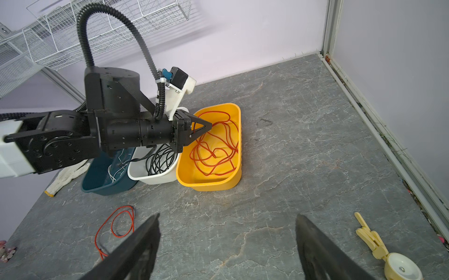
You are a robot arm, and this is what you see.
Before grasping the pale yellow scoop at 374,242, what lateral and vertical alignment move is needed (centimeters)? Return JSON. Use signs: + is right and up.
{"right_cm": 23.4, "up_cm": -16.6}

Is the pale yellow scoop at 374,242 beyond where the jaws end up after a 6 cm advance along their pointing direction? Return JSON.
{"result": true}

